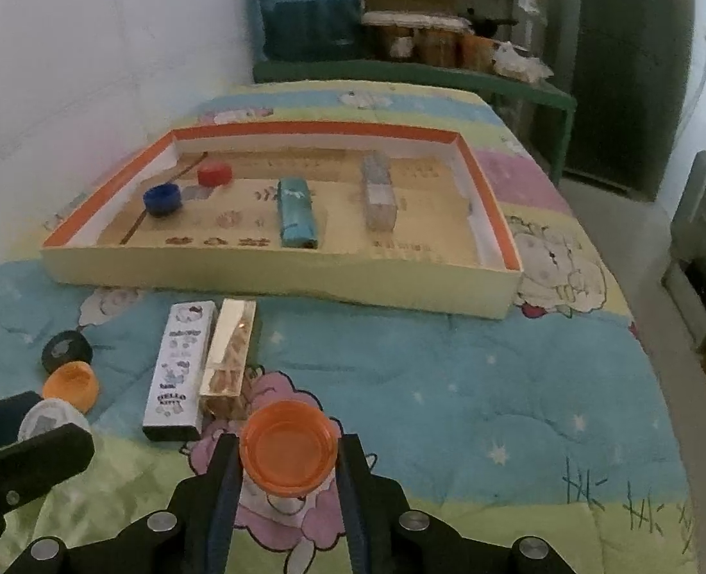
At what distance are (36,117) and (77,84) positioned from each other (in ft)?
0.247

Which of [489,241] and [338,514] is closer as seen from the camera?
[338,514]

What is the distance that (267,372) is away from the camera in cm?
17.8

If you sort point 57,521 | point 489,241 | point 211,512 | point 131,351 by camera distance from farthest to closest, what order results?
point 489,241, point 131,351, point 57,521, point 211,512

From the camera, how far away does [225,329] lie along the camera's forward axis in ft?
0.577

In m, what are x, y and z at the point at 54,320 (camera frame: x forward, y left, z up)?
(0.197, 0.186, -0.015)

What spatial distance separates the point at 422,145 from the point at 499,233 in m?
0.174

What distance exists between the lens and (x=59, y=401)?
11.5 cm

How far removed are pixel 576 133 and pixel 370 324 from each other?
1.999 metres

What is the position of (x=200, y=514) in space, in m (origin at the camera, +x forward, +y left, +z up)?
(0.071, 0.032, -0.049)

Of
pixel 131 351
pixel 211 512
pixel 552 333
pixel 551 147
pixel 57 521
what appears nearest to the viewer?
pixel 211 512

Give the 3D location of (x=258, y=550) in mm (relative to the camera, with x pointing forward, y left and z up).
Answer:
(115, 31, -94)

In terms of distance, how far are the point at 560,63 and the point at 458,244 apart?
6.496 feet

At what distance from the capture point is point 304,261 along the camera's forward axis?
7.86 inches

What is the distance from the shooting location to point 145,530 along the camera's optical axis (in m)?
0.062

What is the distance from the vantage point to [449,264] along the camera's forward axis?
0.192 meters

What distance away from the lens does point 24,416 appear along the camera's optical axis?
0.358 feet

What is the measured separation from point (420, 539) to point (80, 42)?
0.524m

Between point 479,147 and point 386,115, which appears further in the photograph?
point 386,115

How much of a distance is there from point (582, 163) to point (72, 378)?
7.192 ft

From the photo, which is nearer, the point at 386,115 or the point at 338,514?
the point at 338,514

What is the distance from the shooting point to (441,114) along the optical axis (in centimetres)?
53.3

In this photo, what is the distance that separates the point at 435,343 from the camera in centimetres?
19.6
